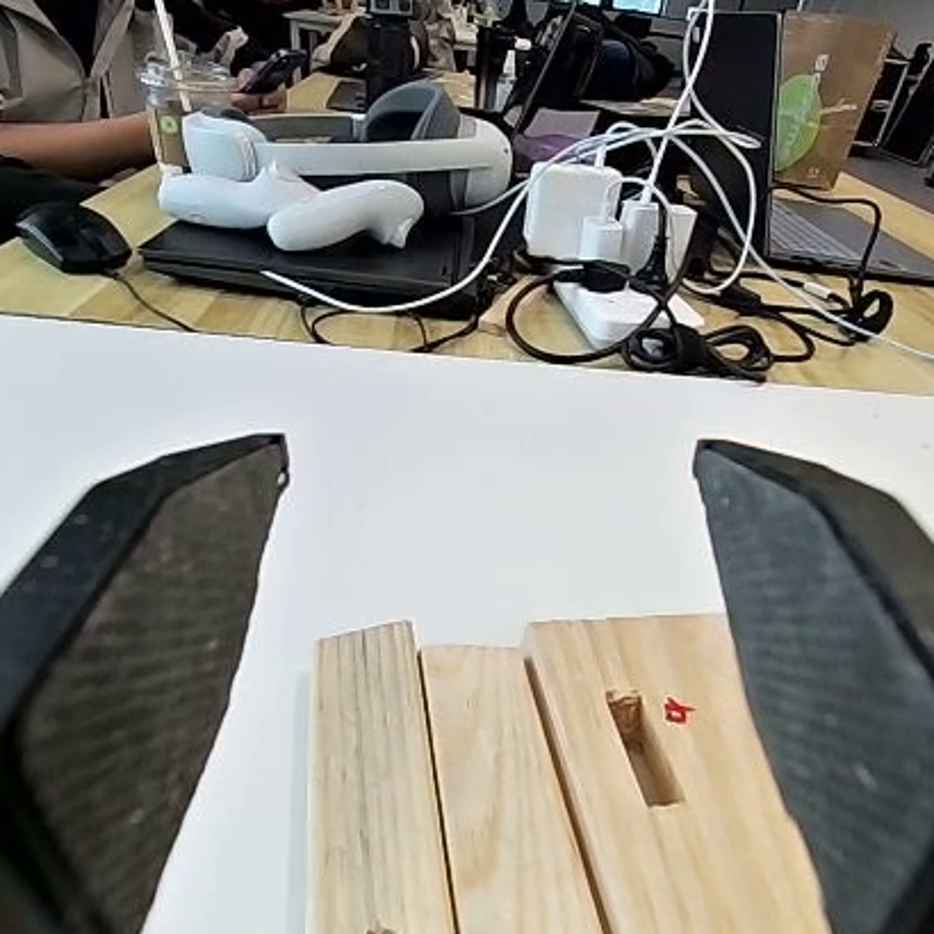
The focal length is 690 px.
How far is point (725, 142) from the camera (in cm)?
60.5
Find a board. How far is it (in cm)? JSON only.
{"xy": [677, 830], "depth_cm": 18.8}
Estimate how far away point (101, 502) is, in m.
0.069
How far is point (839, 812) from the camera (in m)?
0.063
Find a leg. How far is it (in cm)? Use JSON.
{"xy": [367, 805], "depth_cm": 18.7}
